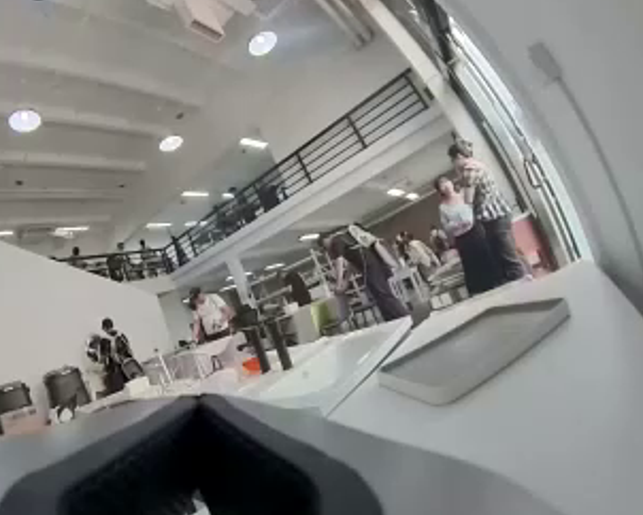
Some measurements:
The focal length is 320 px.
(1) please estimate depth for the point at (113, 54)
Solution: Looks like 351.2 centimetres.
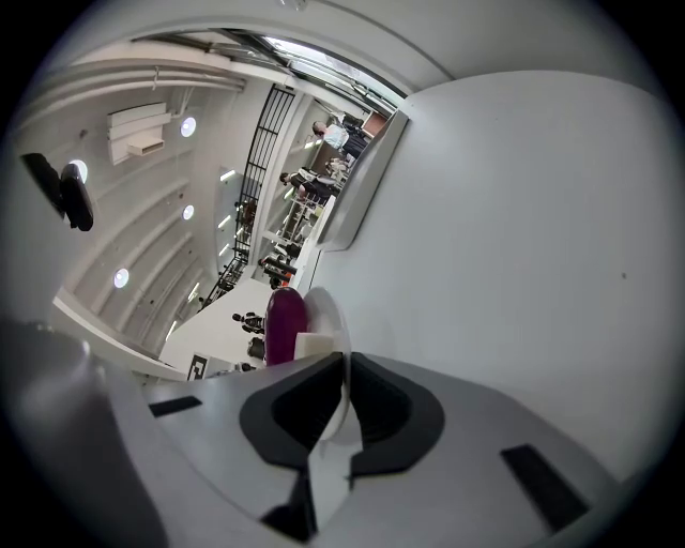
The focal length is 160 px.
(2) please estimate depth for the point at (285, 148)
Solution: Looks like 417.0 centimetres.
